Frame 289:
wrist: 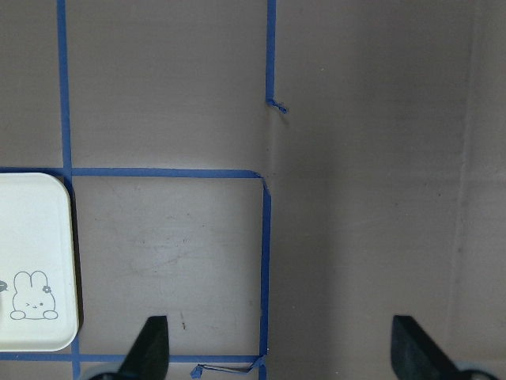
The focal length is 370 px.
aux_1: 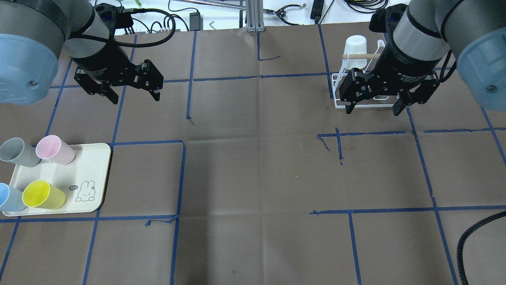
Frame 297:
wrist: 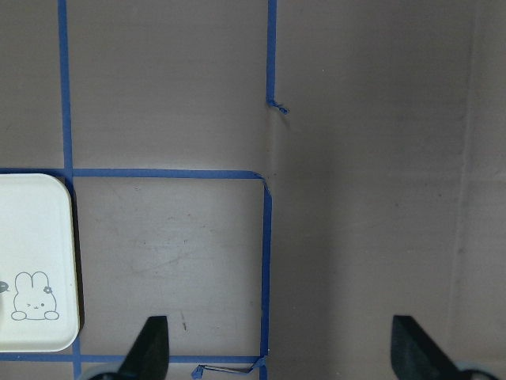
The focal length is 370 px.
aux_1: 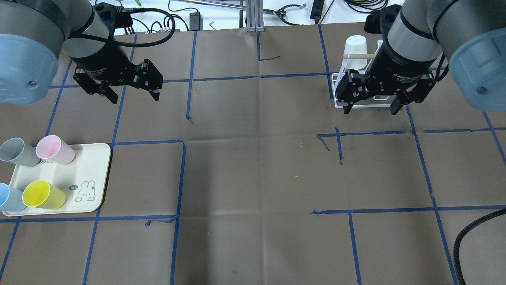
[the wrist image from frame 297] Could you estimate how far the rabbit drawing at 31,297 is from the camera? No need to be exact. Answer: Roughly 18 inches from the viewpoint.
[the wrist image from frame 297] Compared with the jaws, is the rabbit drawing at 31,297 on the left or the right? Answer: Left, as far as I can tell.
